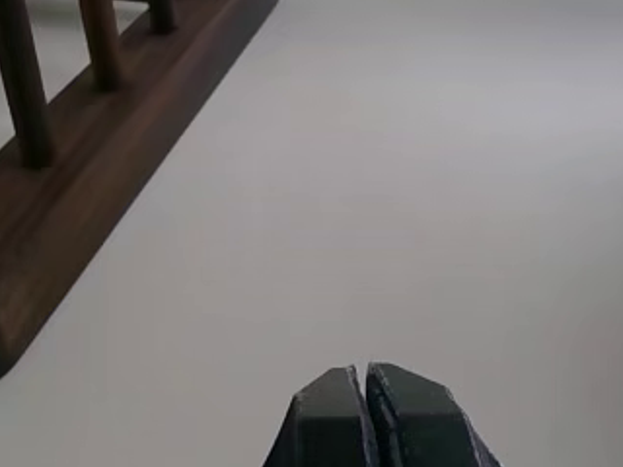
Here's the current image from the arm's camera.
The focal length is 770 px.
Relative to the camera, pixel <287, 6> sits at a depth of 31 cm.
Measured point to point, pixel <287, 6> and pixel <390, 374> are 24 cm apart.
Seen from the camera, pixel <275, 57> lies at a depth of 27 cm.
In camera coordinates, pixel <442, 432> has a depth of 7 cm.
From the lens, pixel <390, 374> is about 9 cm away.
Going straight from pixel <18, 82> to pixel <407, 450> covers 13 cm.
